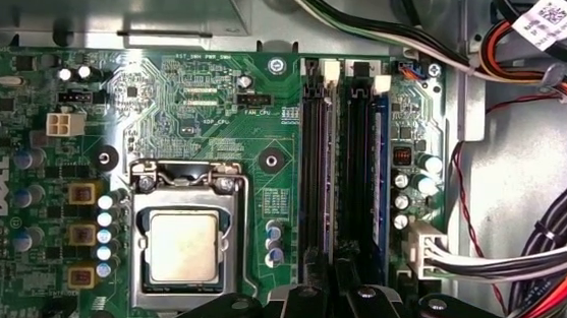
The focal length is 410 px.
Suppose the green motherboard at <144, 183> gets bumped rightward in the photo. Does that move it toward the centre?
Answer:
yes
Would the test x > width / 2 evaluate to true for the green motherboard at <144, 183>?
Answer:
no
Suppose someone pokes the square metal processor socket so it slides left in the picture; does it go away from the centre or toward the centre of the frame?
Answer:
away from the centre
